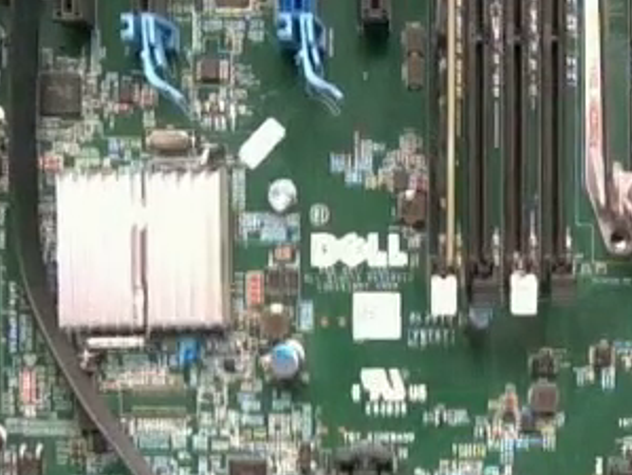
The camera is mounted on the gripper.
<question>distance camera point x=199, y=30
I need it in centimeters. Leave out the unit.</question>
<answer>23.5</answer>
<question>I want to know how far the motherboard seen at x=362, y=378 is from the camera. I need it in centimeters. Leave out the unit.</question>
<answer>22.9</answer>
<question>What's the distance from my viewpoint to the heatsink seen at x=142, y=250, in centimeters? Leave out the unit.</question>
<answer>22.8</answer>
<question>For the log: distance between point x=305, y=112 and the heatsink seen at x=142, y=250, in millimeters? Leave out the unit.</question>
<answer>58</answer>
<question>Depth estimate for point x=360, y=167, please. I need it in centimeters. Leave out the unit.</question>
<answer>23.0</answer>
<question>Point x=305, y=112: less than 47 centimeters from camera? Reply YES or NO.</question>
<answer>YES</answer>
